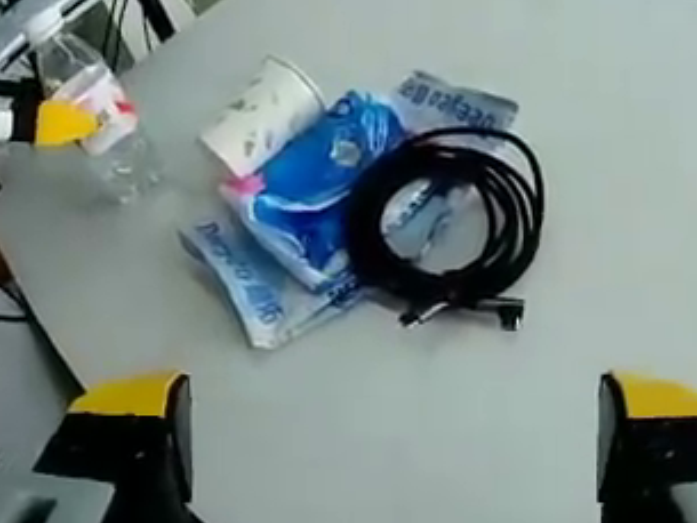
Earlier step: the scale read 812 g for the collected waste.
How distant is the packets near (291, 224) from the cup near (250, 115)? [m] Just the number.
0.091
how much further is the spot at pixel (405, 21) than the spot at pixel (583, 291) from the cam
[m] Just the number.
0.214
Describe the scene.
A pile of items sits on a pale tabletop, including a paper-like cup, blue and white packets and a coiled black cable. A clear plastic bottle is at the upper left, next to a yellow-tipped gripper. Two more yellow and black gripper jaws show at the bottom edges.
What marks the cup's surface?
Small greyish printed shapes
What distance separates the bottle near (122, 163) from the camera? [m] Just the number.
0.340
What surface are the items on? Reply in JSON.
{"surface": "tabletop", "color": "light grey"}
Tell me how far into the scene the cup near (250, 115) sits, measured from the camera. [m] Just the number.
0.309
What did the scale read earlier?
The scale read 812 g.
